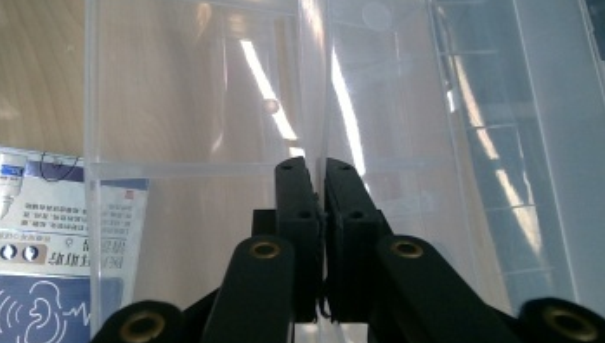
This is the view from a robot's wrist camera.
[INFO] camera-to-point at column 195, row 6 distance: 11.9 inches
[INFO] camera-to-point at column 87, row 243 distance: 8.6 inches
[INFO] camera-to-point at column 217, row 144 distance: 11.6 inches
